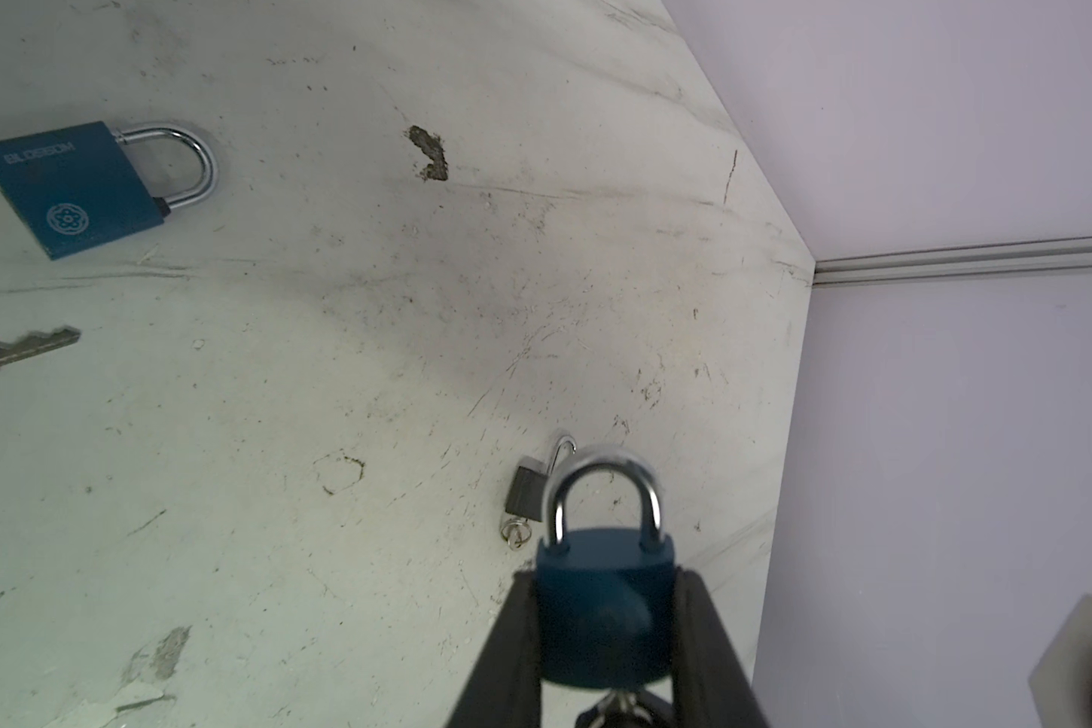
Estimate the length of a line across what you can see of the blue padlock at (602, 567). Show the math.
Real span: about 2.4 cm
Opposite edges: (535, 567), (675, 567)
Span in pixels = 675 - 535 = 140 px
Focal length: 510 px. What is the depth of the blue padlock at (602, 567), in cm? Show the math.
Distance = focal length * real span / span in pixels = 510 * 2.4 / 140 = 8.7 cm
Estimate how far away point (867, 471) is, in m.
0.679
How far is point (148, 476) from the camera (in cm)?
20.2
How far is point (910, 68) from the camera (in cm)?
49.4
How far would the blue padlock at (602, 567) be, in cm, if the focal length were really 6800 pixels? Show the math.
Distance = focal length * real span / span in pixels = 6800 * 2.4 / 140 = 116.6 cm
